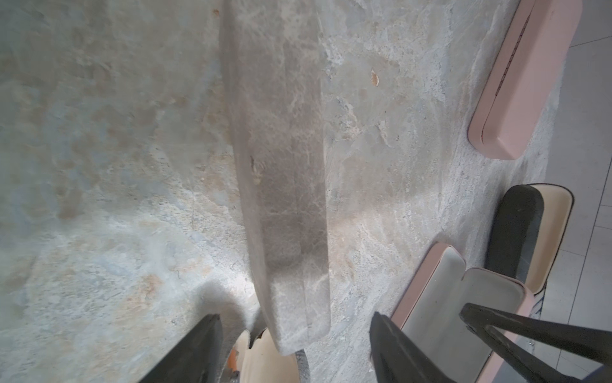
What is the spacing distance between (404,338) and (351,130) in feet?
0.432

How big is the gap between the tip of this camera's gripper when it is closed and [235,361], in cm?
8.6

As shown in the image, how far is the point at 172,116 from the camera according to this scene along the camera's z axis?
118mm

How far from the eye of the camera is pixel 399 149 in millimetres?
192

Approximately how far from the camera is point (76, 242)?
11.4cm

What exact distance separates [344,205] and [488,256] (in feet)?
0.906

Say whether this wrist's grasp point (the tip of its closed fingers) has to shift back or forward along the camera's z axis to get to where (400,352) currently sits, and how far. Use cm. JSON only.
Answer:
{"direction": "back", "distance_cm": 2.8}

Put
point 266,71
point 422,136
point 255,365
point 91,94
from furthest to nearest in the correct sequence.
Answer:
point 422,136 → point 255,365 → point 91,94 → point 266,71

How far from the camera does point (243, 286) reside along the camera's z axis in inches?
6.25

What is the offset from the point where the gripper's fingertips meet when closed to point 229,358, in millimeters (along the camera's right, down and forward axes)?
(-48, 53, 54)

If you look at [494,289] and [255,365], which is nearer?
[255,365]

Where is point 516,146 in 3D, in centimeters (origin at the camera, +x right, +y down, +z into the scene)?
(23.5, -5.4, 23.0)

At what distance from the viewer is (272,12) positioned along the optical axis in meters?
0.078

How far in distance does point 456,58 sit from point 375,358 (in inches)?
9.47

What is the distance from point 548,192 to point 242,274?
14.70 inches

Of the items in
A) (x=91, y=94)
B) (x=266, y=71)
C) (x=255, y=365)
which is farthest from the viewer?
(x=255, y=365)

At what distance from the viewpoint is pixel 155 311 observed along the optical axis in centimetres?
13.8

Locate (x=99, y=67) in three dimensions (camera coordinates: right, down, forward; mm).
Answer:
(-95, -59, 102)

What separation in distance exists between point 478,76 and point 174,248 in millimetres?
307

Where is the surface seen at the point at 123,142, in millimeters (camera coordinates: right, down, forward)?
(-92, -28, 112)

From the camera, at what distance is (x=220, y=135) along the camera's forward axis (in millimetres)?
130

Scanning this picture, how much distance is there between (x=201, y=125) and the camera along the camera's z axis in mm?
124

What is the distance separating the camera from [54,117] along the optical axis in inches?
3.94

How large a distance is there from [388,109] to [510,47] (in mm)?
162

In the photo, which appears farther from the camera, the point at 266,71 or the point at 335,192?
the point at 335,192

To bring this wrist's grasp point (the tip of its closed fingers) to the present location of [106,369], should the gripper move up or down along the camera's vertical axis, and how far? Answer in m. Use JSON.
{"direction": "down", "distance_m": 0.050}
